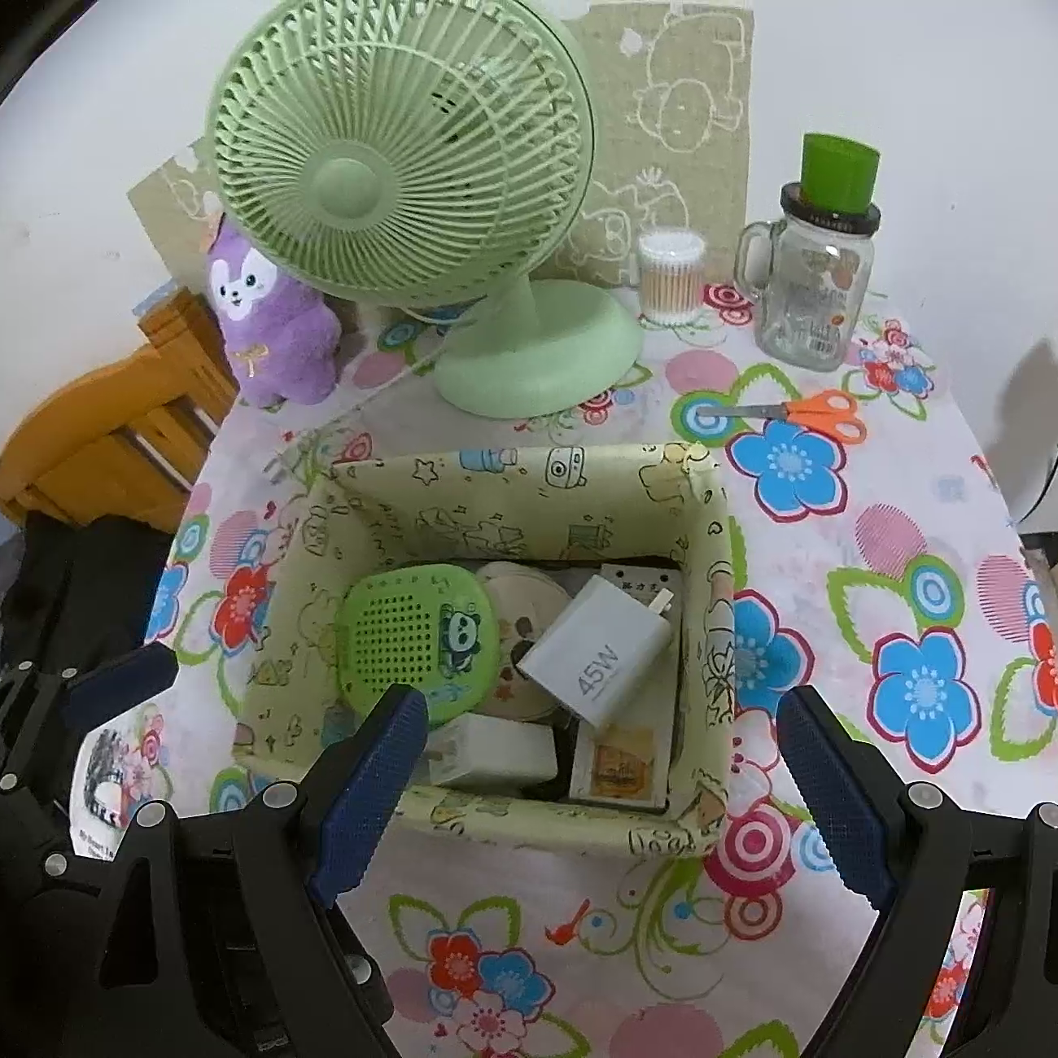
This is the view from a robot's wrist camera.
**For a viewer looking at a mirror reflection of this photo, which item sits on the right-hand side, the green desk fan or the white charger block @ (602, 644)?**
the green desk fan

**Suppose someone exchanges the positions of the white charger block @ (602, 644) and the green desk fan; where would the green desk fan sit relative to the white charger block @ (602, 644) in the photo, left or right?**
right

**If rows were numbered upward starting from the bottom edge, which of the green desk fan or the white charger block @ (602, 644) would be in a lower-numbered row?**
the white charger block

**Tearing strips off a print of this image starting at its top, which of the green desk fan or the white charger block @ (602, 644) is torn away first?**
the green desk fan

